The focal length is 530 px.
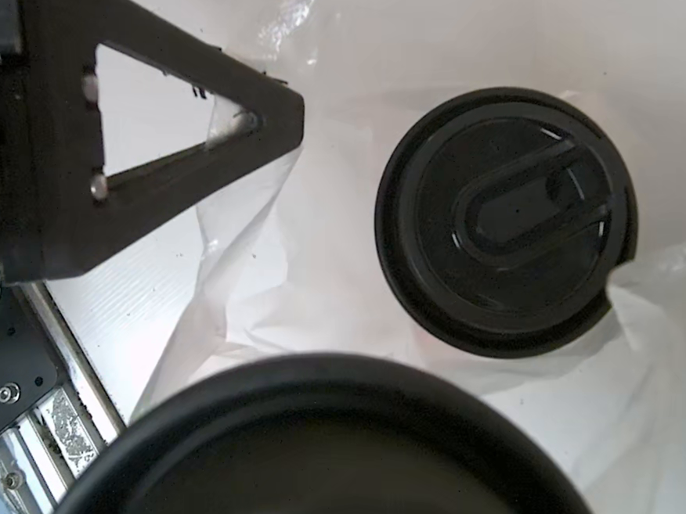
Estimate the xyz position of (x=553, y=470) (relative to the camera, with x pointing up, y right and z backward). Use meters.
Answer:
(-0.026, 0.028, -0.072)

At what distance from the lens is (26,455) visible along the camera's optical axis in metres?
0.352

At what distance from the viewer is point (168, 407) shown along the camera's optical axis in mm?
71

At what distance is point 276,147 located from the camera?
173mm

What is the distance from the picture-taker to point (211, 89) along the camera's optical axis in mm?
154

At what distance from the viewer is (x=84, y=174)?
0.135 m

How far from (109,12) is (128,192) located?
44 mm

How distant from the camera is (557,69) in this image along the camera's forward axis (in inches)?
14.56

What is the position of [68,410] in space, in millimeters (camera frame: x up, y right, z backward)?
(-99, -191, -356)

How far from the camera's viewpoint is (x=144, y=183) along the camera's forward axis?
0.150 m

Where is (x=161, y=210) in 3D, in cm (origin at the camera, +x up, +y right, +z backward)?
(1.3, -5.3, -15.1)

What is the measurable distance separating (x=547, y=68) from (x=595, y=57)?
32 millimetres

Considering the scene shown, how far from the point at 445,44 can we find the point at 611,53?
0.111 metres

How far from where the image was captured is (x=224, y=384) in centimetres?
7.1

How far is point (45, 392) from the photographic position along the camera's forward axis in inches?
13.86
